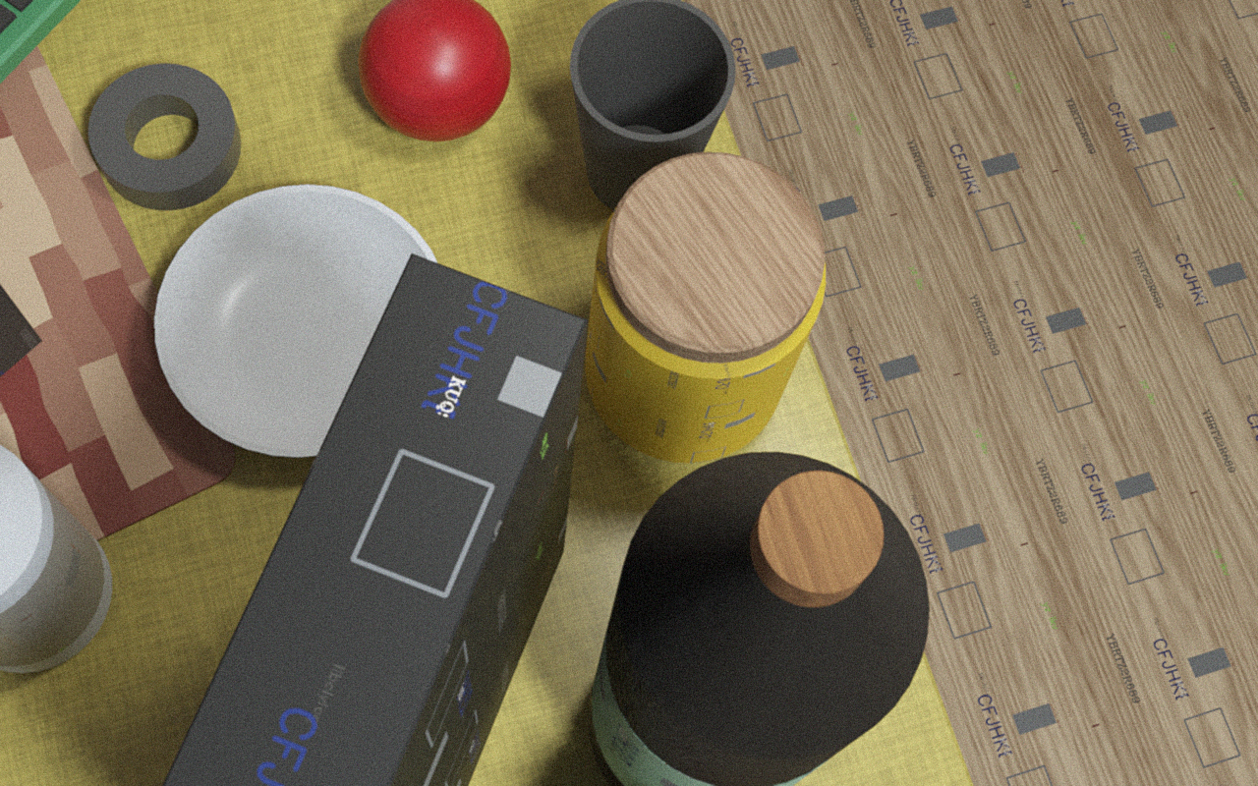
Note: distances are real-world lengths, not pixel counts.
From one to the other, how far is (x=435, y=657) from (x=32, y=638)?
0.902ft

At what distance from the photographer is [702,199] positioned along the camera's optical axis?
0.630 metres

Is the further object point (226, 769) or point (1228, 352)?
point (1228, 352)

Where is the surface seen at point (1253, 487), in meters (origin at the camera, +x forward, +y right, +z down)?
(1.756, 0.639, 0.097)

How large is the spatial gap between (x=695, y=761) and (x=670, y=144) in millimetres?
275

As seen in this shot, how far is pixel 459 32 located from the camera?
726 millimetres

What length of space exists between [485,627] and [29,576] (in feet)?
0.625

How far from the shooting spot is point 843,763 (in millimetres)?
701

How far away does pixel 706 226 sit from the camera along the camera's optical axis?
627mm

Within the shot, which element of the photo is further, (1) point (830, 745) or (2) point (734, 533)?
(1) point (830, 745)

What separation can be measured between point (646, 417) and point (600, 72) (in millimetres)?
155

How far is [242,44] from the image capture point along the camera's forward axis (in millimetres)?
791

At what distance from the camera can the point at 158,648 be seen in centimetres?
69.9

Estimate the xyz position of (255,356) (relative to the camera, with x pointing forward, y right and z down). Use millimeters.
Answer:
(735, -160, -16)

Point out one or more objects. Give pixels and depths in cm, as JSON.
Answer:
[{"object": "bowl", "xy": [279, 311], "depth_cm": 74.2}]

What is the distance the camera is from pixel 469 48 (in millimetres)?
727

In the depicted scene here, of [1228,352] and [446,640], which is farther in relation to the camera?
[1228,352]

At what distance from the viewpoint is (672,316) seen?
24.20 inches
